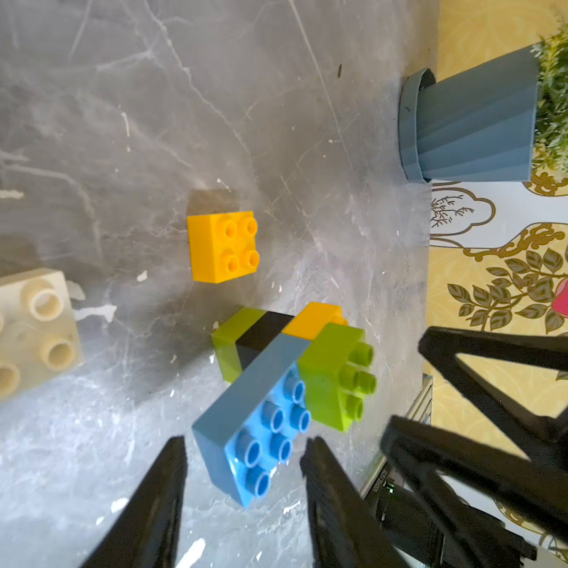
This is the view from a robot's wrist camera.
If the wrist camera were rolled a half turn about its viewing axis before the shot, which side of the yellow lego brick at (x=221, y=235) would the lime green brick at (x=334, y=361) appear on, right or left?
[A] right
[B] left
B
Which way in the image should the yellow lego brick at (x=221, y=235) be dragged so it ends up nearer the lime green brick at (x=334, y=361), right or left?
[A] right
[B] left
A
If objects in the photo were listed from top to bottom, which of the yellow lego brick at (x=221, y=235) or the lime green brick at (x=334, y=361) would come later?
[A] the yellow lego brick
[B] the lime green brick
B
